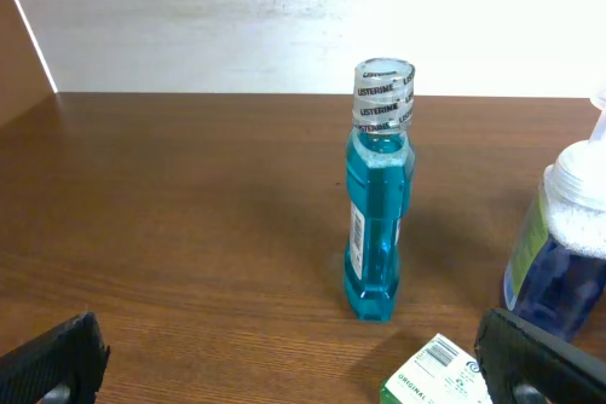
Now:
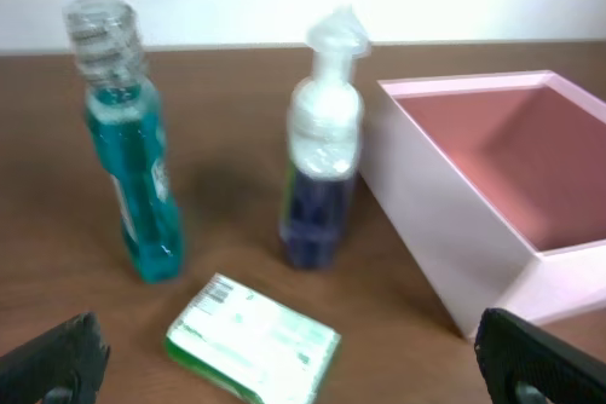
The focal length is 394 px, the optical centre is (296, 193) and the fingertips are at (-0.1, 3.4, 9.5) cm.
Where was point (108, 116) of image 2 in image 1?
[372, 160]
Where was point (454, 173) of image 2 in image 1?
out of view
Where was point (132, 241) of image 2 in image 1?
[356, 278]
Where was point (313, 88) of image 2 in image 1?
[587, 152]
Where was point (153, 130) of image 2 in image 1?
[409, 179]
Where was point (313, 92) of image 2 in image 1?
[585, 156]
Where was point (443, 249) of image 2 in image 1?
out of view
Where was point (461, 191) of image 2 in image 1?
out of view
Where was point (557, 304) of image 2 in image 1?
out of view
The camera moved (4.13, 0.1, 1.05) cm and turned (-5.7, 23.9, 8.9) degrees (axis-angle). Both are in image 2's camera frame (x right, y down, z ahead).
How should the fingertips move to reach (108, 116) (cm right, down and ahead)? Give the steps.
In image 1: (372, 160)
Lens distortion: small
With the camera's turn undone = (372, 160) rotated by (5.7, -23.9, -8.9) degrees = (196, 120)
Disparity in x = 196 − 108 = 88 px
Pixels from centre = 196 − 296 = -100 px
Depth = (focal length × move right − pixels from centre × move ahead) ÷ disparity = (394 × 4.13 − (-100) × 1.05) ÷ 88 = (1627.22 − (-105)) ÷ 88 = 1732.22 ÷ 88 = 19.7 cm
Right of the camera = (x − centre x) × depth ÷ focal length = (108 − 296) × 19.7 ÷ 394 = -9.4 cm
Down from the camera = (y − centre y) × depth ÷ focal length = (116 − 193) × 19.7 ÷ 394 = -3.8 cm
From the fingertips = (right, down, depth) − fingertips = (-9.4, -3.8, 19.7) − (-0.1, 3.4, 9.5) = (-9.3, -7.2, 10.2) cm
Is that point where the fingertips would close? no
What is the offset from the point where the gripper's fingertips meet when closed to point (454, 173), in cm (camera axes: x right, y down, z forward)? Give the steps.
In image 1: out of view, so can't triangulate
Depth ≈ 25.6 cm
Right of the camera = (x − centre x) × depth ÷ focal length = (454 − 296) × 25.6 ÷ 394 = 10.3 cm
Down from the camera = (y − centre y) × depth ÷ focal length = (173 − 193) × 25.6 ÷ 394 = -1.3 cm
From the fingertips = (right, down, depth) − fingertips = (10.3, -1.3, 25.6) − (-0.1, 3.4, 9.5) = (10.4, -4.7, 16.1) cm
Is that point where the fingertips would close? no
